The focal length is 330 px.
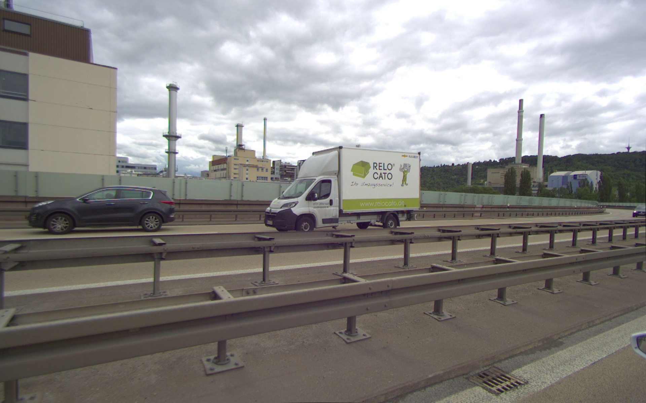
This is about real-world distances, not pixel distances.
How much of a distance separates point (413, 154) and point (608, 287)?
9411mm

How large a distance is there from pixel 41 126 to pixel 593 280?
38.6 m

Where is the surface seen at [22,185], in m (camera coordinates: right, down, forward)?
(-12.72, -0.76, 13.88)

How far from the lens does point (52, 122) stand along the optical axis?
29.6 m

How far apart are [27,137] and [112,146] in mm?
6185

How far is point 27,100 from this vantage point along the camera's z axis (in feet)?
93.7

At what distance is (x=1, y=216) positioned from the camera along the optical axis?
13.6 metres

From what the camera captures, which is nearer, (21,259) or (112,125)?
(21,259)

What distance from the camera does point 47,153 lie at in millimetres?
29456

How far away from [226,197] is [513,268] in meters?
16.0

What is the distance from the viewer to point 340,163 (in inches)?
508

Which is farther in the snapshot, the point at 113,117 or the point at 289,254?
the point at 113,117

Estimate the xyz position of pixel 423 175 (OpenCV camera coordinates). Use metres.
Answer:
(4.39, -1.24, 14.79)

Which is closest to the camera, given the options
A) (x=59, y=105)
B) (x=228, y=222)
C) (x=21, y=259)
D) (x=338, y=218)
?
(x=21, y=259)

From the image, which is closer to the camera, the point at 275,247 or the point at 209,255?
the point at 209,255

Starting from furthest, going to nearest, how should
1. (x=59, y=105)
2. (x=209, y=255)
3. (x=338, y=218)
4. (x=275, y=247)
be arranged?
(x=59, y=105) → (x=338, y=218) → (x=275, y=247) → (x=209, y=255)

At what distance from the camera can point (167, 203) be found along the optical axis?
1249cm

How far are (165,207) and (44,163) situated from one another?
25.6 meters

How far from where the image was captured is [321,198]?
12135 mm

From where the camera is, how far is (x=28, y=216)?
1403cm

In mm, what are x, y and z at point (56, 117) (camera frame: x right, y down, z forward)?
(-24127, -7463, 29667)

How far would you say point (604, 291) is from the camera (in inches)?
213

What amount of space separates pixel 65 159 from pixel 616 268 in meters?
38.1
